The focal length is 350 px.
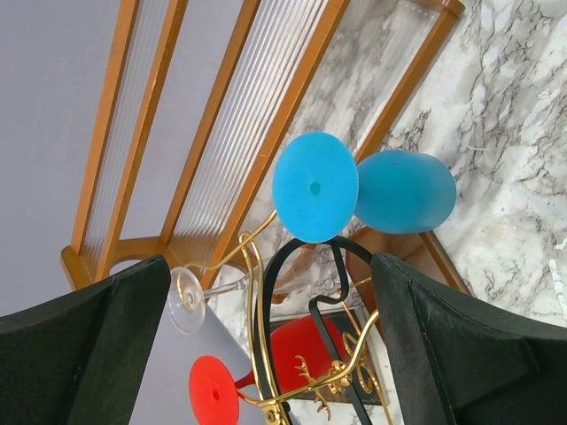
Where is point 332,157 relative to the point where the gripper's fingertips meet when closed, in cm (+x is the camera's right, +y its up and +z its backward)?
(3.7, 5.7, -7.6)

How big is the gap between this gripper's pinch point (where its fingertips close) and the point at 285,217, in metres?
0.107

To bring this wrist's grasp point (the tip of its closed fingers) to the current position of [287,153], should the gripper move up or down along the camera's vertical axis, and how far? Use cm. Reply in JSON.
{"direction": "up", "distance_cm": 6.4}

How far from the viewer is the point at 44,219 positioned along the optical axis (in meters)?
0.574

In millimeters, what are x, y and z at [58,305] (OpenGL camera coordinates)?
(-59, -23, -89)

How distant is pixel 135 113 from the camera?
0.370 meters

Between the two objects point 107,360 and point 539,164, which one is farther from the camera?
point 539,164

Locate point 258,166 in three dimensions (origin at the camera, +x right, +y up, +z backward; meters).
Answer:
(-0.034, 0.062, -0.419)

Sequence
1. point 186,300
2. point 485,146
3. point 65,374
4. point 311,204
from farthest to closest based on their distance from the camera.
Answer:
1. point 485,146
2. point 186,300
3. point 311,204
4. point 65,374

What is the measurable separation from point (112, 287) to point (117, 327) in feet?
0.040

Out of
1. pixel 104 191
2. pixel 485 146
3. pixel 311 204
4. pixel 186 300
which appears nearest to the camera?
pixel 311 204

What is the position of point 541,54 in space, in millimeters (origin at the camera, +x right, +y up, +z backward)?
(266, 170, -358)

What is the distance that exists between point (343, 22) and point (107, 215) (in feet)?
1.401

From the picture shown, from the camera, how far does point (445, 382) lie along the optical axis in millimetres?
84

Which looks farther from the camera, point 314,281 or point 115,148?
point 314,281

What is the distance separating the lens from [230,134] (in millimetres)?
461

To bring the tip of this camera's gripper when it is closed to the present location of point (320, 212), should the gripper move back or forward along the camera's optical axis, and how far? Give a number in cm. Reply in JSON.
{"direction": "forward", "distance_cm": 8.5}

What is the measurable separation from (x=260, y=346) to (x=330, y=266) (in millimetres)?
306

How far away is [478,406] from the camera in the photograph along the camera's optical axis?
71mm

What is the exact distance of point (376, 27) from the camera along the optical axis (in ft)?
1.557

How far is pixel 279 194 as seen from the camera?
10.15 inches

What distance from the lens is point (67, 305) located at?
87 mm

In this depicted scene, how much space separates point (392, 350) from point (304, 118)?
489 millimetres

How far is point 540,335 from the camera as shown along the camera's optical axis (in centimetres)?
6.0

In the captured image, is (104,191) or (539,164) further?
(104,191)

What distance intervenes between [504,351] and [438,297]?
33 millimetres

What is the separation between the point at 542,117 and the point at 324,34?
0.244 m
